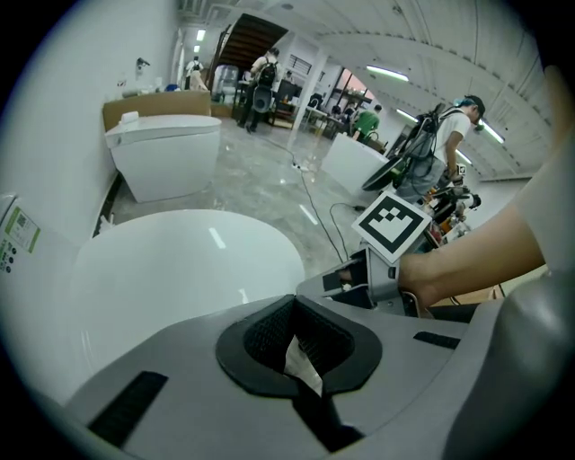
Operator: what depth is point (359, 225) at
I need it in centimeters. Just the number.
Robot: 14.6
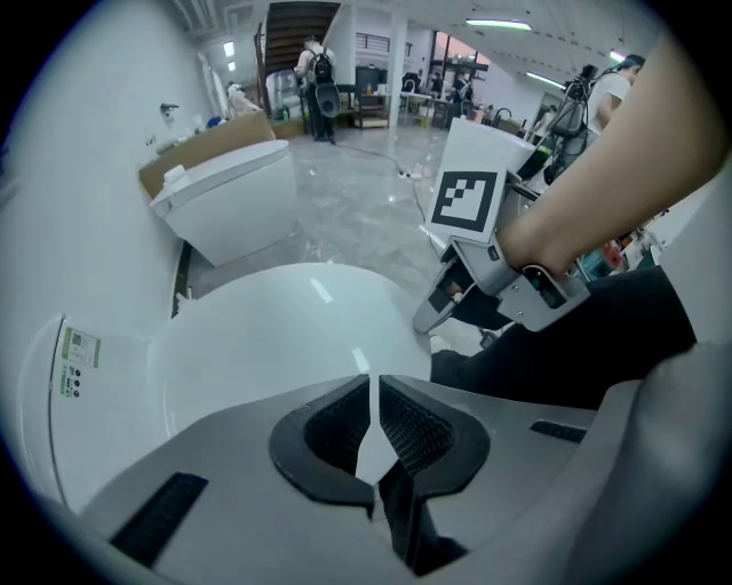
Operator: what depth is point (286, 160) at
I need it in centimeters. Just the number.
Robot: 63.6
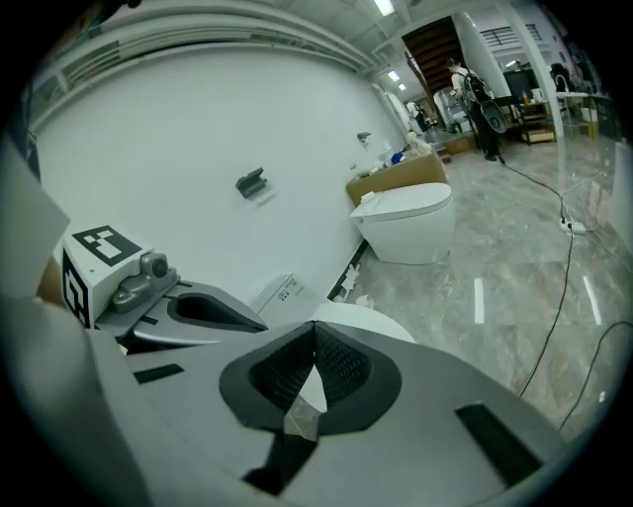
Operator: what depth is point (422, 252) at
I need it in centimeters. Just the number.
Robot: 88.2
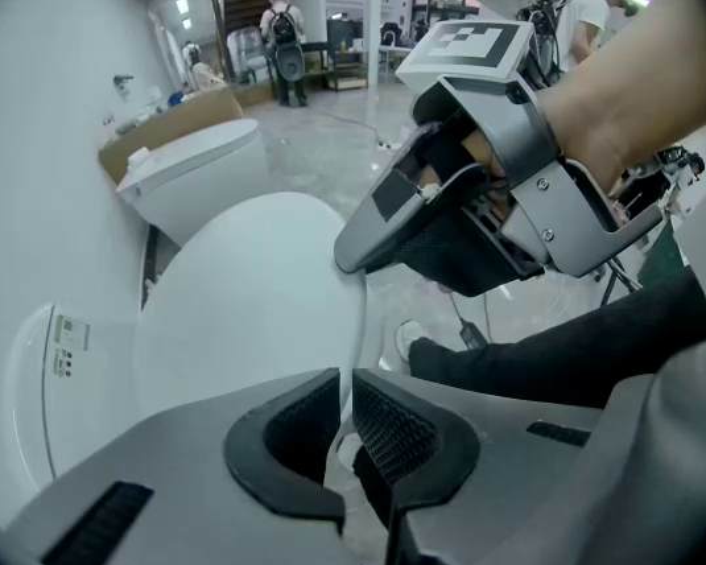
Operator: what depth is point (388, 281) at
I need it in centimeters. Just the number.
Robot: 84.2
